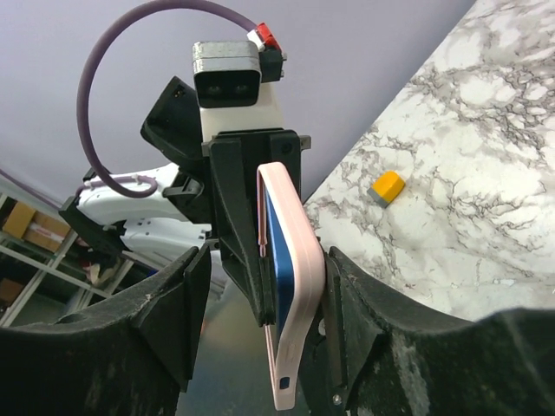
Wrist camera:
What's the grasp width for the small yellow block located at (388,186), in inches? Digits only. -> 2.0
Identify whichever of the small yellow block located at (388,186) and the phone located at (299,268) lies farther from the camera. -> small yellow block
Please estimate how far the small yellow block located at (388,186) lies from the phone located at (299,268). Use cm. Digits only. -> 44.1
